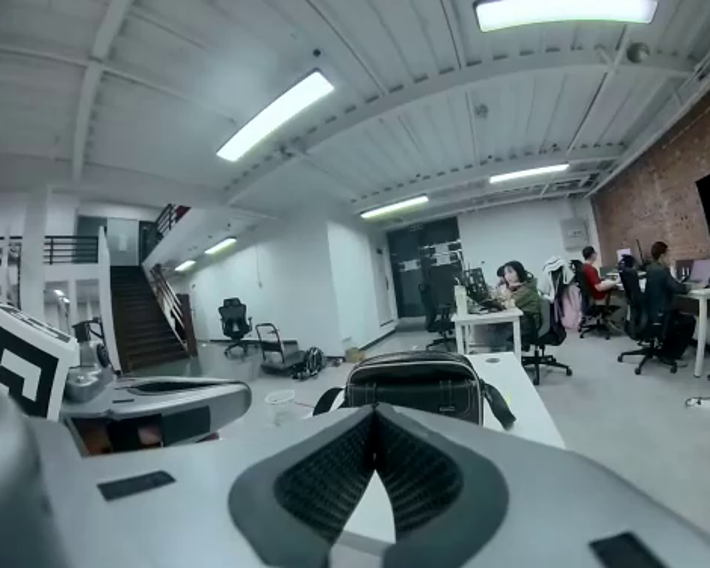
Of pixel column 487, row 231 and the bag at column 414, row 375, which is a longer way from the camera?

pixel column 487, row 231

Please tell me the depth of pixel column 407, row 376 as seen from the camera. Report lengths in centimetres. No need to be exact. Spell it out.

thirty-seven centimetres

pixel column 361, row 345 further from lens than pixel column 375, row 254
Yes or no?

no

